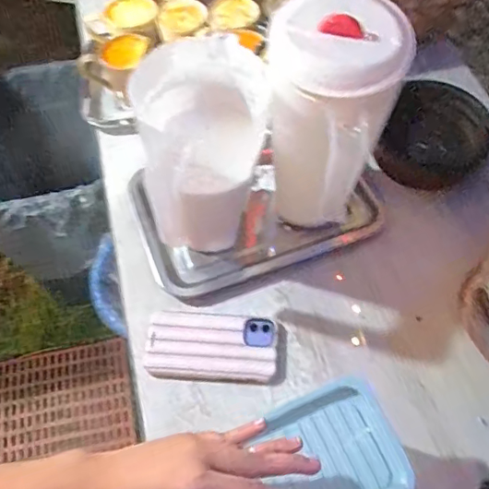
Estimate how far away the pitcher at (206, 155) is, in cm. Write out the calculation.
Edges: (190, 38), (220, 251)
Actual size parallel to the image plane ≈ 24.8 cm
Size in the image = √((220 − 190)² + (251 − 38)²) = 215 px
Focal length ≈ 520 px
Distance from the camera = focal length × actual size / size in the image = 520 × 24.8 / 215 = 60.0 cm
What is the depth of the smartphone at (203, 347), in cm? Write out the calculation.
Edges: (145, 343), (277, 350)
Actual size parallel to the image plane ≈ 15.3 cm
Size in the image = √((277 − 145)² + (350 − 343)²) = 132 px
Distance from the camera = focal length × actual size / size in the image = 520 × 15.3 / 132 = 60.3 cm
